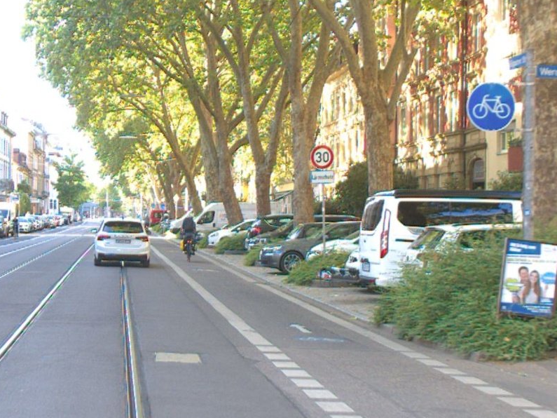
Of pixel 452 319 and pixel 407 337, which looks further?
pixel 407 337

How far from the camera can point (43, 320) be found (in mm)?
15914

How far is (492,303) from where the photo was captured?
1472 cm

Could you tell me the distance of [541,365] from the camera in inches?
521

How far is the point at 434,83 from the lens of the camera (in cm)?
6128

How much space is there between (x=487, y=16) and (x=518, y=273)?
4116cm

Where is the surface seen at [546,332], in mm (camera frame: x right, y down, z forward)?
(3152, 1400, 13928)

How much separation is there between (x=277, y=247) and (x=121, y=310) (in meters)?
15.0

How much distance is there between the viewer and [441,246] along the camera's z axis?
16.9 metres

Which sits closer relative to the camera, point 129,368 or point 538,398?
point 538,398

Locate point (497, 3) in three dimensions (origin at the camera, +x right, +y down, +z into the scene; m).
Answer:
(9.78, -8.83, 52.78)

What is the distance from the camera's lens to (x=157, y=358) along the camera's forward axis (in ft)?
39.9

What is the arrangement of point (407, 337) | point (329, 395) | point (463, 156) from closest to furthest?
point (329, 395) → point (407, 337) → point (463, 156)

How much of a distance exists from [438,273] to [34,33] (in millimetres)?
57359

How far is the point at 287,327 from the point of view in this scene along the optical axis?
16365 millimetres

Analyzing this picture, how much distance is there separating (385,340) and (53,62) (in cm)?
5533

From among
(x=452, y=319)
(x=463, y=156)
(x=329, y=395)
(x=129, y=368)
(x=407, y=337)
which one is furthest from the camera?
(x=463, y=156)

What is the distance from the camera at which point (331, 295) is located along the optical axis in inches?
921

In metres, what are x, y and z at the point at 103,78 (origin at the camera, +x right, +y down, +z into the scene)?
(-11.55, -8.23, 74.06)

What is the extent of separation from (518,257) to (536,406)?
4.39m

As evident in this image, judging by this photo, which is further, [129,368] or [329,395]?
[129,368]

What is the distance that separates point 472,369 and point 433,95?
5003 cm

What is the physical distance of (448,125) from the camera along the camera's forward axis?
59.2 meters
